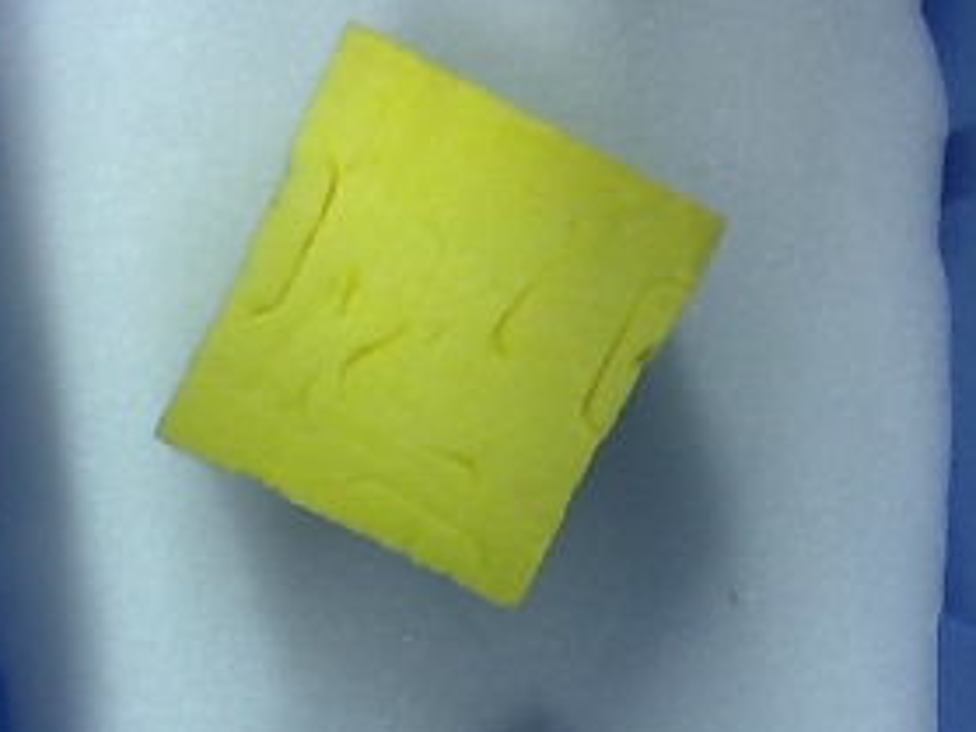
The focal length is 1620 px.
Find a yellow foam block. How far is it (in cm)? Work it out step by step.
Position in the image: (449, 309)
Edge pixels: (340, 520), (540, 119)
Span in pixels = sqrt((540 - 340)^2 + (520 - 119)^2) = 448 px
Actual span: about 6.1 cm
Distance from the camera = focal length * actual span / span in pixels = 1620 * 6.1 / 448 = 22.1 cm
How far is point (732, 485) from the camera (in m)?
0.286
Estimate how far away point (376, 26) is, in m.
0.278
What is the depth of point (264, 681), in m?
0.291
